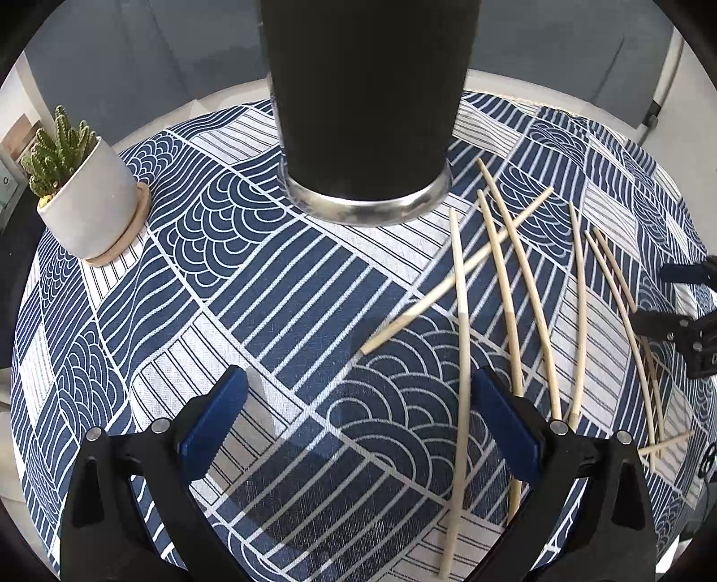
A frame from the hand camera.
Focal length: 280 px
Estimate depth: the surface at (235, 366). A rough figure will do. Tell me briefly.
The depth of the surface at (235, 366) is 4 inches.
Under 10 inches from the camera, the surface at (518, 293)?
Yes.
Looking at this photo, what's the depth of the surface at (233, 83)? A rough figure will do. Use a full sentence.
The photo places the surface at (233, 83) at a depth of 10 inches.
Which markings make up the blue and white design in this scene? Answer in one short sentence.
It is a patchwork of stripes, wavy lines and overlapping scallop-like arcs.
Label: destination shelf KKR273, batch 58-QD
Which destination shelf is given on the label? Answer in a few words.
Shelf KKR273
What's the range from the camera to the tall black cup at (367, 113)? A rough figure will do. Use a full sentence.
The tall black cup at (367, 113) lies at roughly 4 inches from the camera.
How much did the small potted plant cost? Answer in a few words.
Can't tell from the photo.
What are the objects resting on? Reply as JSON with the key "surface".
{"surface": "table covered with a cloth"}
